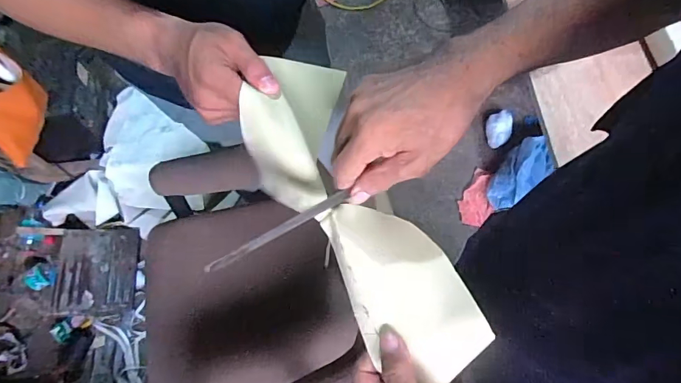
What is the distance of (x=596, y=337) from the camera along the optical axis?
0.250 meters

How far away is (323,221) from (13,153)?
903 millimetres

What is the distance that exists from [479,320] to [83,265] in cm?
139.3

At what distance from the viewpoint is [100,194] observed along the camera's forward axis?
4.813 ft

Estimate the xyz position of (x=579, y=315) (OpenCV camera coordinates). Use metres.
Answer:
(0.152, 0.079, 0.263)

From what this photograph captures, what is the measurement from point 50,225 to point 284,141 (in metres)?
1.480

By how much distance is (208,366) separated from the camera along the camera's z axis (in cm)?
83.8

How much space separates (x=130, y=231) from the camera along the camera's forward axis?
1486 millimetres

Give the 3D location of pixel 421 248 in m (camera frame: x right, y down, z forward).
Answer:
(0.067, 0.047, 0.348)

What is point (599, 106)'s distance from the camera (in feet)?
2.349

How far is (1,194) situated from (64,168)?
0.632 meters

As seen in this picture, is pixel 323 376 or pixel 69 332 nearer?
pixel 323 376

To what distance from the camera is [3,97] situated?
2.952 feet

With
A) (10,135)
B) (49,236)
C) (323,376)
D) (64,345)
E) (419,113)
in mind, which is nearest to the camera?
(419,113)

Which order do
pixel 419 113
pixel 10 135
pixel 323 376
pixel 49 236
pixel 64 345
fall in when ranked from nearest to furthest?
1. pixel 419 113
2. pixel 323 376
3. pixel 10 135
4. pixel 64 345
5. pixel 49 236

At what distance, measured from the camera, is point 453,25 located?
1878mm

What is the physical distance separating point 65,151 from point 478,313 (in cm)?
158.9

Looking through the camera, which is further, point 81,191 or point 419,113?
point 81,191

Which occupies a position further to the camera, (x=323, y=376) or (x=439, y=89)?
(x=323, y=376)

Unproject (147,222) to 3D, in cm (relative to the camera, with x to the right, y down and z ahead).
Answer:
(-66.2, 10.7, 150.0)

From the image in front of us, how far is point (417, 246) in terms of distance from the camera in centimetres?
34.9

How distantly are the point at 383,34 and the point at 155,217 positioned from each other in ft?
3.818

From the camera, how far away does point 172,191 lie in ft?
2.882
